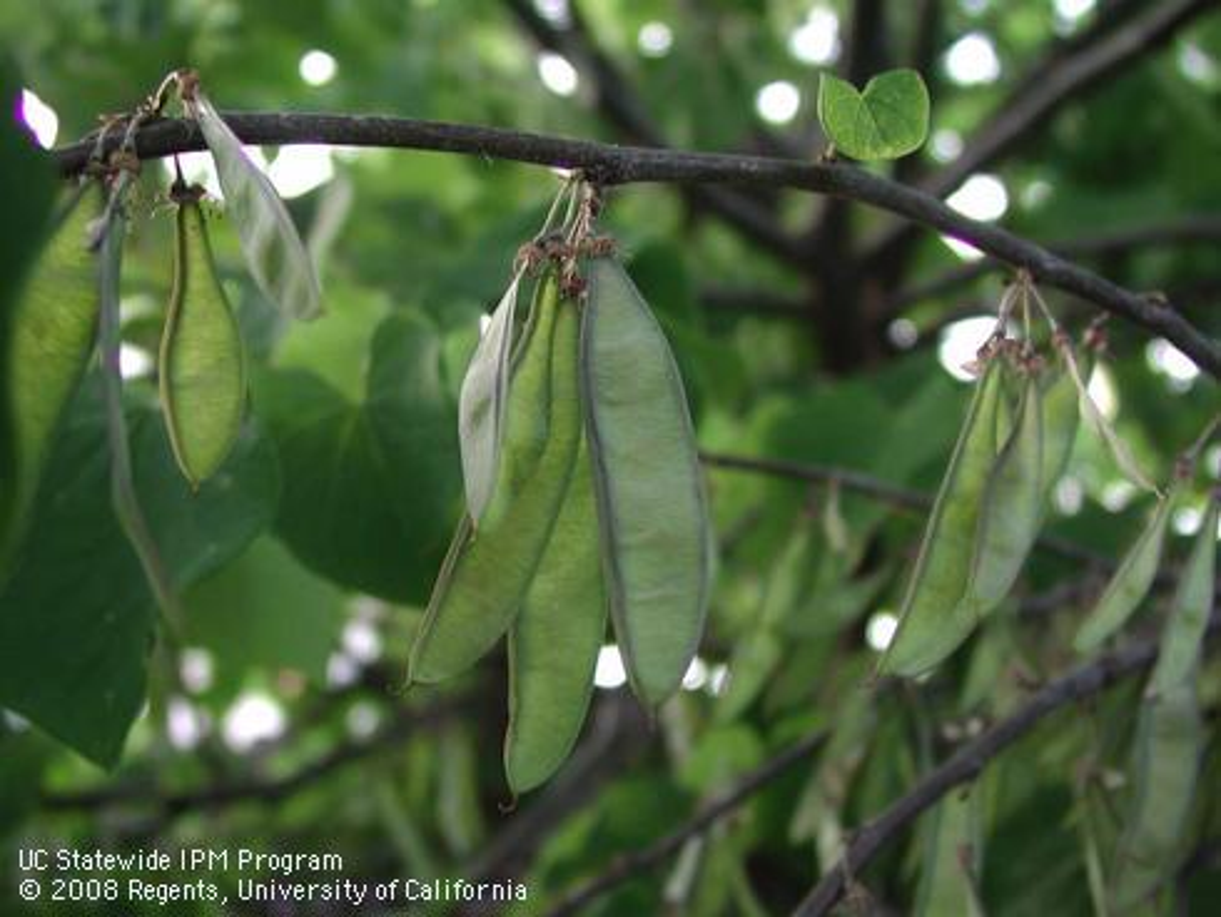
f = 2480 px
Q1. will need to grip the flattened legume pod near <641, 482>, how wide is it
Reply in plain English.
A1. 1.7 centimetres wide.

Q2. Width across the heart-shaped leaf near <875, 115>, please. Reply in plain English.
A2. Probably around 1.9 centimetres.

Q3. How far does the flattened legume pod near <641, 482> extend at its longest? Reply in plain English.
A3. It comes to about 7.3 centimetres.

